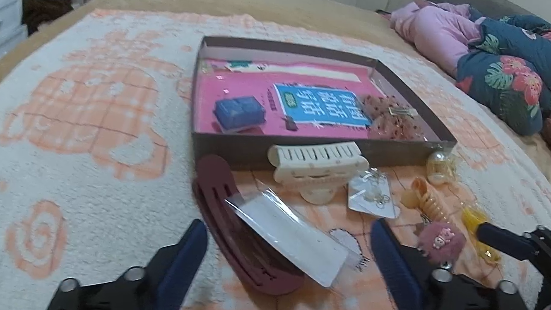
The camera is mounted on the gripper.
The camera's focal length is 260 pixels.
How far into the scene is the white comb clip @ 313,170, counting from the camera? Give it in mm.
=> Estimated at 184 mm.
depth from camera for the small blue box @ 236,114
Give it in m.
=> The small blue box @ 236,114 sits about 0.221 m away.
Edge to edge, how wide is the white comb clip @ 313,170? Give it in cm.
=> It measures about 4.6 cm.
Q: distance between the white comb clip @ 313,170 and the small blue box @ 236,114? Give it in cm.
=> About 8.8 cm.
